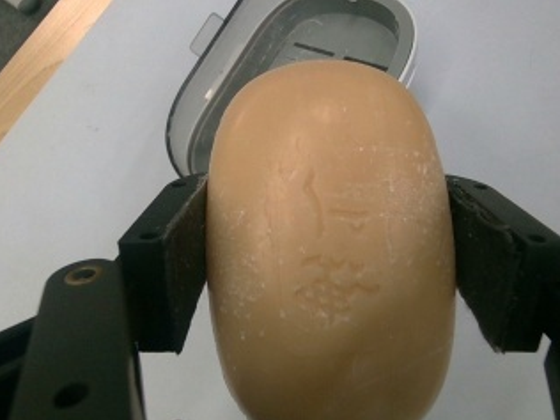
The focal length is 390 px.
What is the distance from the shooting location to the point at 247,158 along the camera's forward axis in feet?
0.29

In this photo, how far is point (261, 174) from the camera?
0.08m

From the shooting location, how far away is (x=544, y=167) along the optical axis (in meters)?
0.19

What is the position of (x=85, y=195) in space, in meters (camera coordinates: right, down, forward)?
(-0.119, -0.009, 0.243)

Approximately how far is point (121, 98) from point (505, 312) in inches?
9.80

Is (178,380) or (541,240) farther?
(178,380)

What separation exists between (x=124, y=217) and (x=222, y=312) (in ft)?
0.56

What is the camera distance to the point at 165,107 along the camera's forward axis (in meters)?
0.24

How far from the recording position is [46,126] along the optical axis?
259mm

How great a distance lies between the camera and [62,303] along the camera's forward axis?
6.6cm

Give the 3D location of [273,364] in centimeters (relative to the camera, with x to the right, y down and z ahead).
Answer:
(-0.1, 3.1, 7.8)

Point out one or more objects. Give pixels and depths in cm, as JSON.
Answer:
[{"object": "open white soap dish", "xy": [316, 52], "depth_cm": 18.6}]

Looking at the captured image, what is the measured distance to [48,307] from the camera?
0.07 metres

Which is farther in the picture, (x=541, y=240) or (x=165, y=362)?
(x=165, y=362)

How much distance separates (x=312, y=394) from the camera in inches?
3.01

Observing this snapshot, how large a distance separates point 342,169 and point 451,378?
0.505 feet

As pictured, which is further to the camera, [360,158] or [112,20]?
[112,20]

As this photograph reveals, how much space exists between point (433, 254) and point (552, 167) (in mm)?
155
